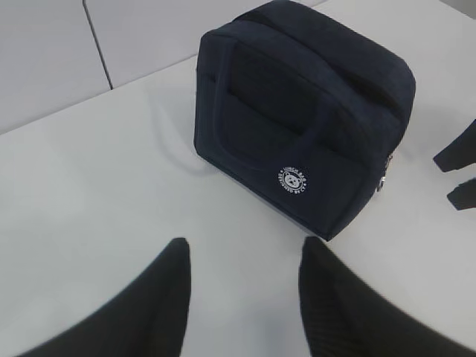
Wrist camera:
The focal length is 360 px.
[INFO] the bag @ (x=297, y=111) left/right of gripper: right
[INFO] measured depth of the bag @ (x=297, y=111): 33.9 centimeters
